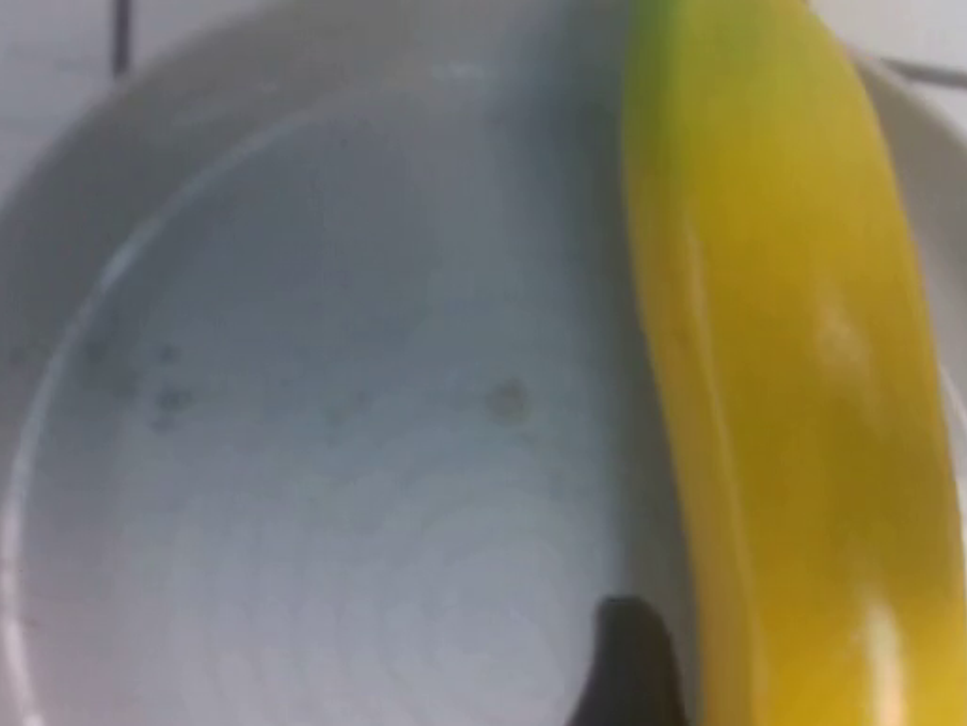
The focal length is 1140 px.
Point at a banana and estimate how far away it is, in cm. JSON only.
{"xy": [796, 433], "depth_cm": 13.3}
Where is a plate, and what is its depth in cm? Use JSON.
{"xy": [318, 510], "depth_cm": 17.7}
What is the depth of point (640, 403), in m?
0.173
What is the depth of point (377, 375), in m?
0.172
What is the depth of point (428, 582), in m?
0.179
